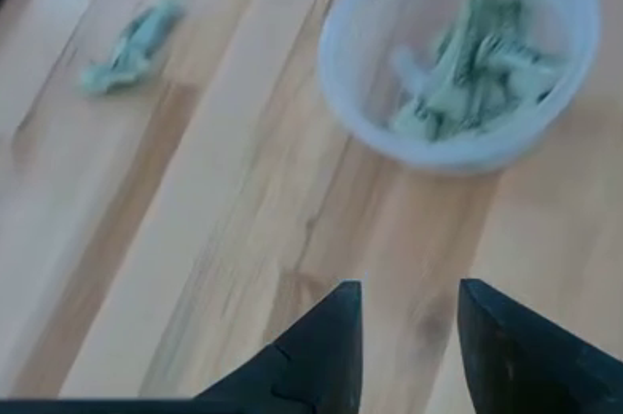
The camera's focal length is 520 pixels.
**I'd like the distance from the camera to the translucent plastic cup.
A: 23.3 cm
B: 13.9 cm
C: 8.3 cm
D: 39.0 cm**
A

